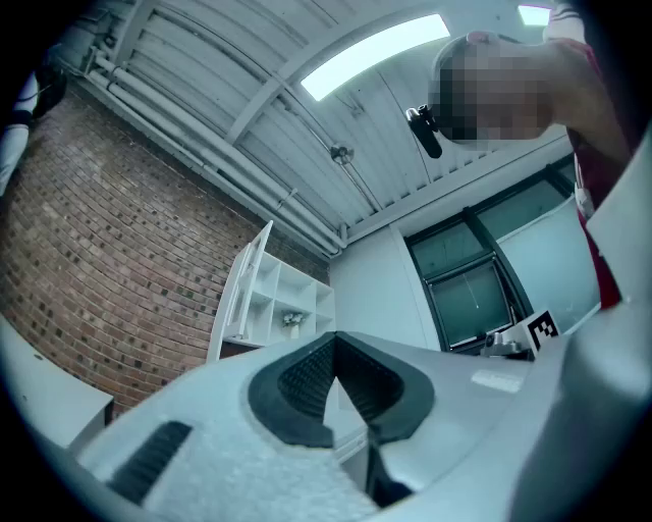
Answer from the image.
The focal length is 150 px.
Euclidean the surface at (364, 243)–the surface at (231, 279): 5.6 feet
Euclidean the surface at (280, 171)–the surface at (227, 193): 2.1 feet
Euclidean the surface at (297, 194)–the surface at (344, 163): 2.9 feet
the surface at (231, 279) depth: 3.1 feet
depth at the surface at (364, 243): 7.1 feet
shallower of the surface at (297, 194) and the surface at (280, 171): The surface at (280, 171)
the surface at (305, 289) camera depth: 4.9 feet
